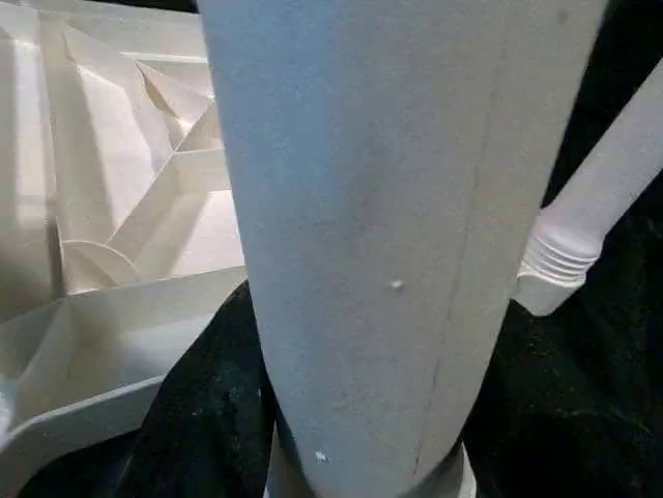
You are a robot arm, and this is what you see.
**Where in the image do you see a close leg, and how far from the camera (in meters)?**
<394, 228>, 0.05 m

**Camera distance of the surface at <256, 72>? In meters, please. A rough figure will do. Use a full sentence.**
Looking through the camera, the surface at <256, 72> is about 0.04 m away.

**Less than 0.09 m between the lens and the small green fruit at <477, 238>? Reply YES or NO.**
I can't answer that: there isn't a small green fruit in the photo.

